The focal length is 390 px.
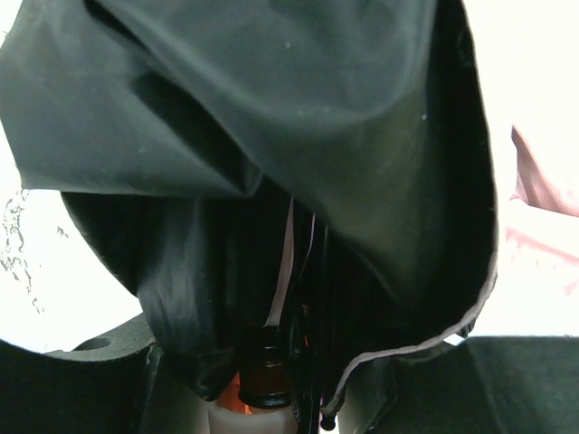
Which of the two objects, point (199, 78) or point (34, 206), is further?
point (34, 206)

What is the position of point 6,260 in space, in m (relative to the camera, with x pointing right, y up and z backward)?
(-0.115, -0.018, -0.159)

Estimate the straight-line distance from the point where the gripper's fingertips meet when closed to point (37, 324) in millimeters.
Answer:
102

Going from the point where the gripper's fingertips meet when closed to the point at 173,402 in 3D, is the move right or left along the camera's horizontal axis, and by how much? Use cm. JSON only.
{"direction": "left", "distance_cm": 1.8}

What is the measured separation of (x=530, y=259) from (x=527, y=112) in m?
0.064

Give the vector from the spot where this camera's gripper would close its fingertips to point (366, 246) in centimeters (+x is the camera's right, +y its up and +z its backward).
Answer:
(1.4, 1.7, 10.1)

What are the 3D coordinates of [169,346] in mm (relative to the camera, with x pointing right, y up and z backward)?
(-23, -25, -75)

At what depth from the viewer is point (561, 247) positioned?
166 millimetres

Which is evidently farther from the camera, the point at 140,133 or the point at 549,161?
the point at 549,161

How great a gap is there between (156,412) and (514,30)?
0.638 ft

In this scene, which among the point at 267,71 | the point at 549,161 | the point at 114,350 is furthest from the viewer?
the point at 549,161

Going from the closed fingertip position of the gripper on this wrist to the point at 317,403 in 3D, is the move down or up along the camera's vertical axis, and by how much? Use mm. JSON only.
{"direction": "down", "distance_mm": 22}

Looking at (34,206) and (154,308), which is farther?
(34,206)

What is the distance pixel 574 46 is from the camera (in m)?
0.170

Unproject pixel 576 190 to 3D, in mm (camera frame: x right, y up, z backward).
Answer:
(119, 11, -159)

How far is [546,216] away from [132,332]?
0.535 ft

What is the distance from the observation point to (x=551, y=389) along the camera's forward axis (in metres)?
0.031

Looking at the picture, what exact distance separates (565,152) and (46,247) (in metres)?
0.217

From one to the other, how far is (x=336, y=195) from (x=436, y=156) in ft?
0.043

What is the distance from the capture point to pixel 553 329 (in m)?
0.172

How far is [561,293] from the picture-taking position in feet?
0.564

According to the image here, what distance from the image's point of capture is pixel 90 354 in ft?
0.196

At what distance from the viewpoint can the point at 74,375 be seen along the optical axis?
0.045m

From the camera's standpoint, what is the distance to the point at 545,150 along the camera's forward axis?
0.158 m

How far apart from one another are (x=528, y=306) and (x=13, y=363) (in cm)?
19.0

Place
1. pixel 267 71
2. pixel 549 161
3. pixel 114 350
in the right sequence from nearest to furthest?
1. pixel 267 71
2. pixel 114 350
3. pixel 549 161

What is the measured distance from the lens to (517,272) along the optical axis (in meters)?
0.170
